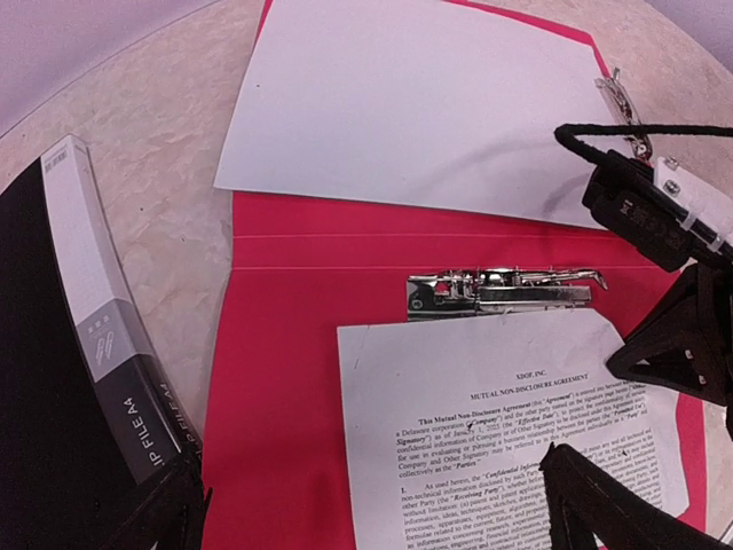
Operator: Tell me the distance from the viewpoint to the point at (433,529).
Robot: 180 millimetres.
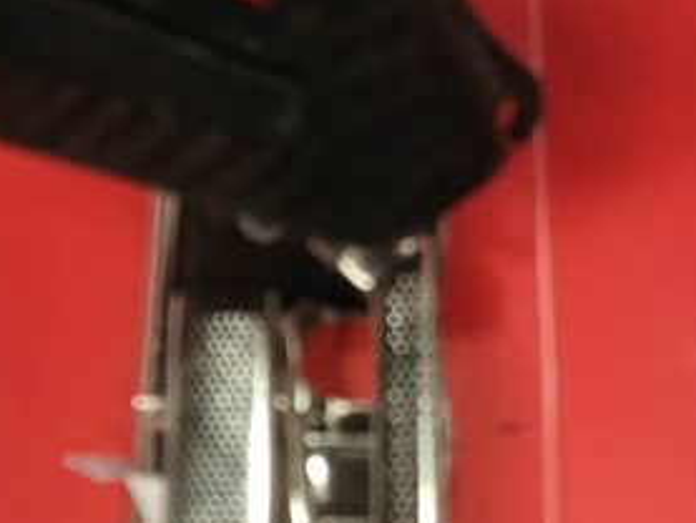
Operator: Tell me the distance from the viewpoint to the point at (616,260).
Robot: 114 millimetres.
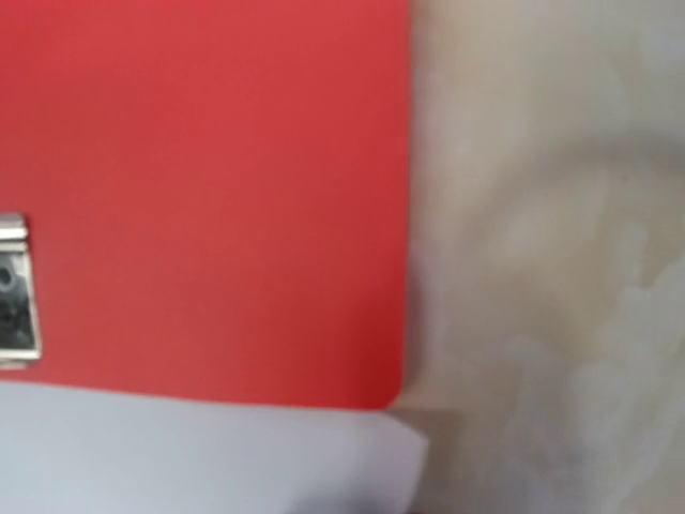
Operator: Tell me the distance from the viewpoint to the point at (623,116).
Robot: 91 millimetres.
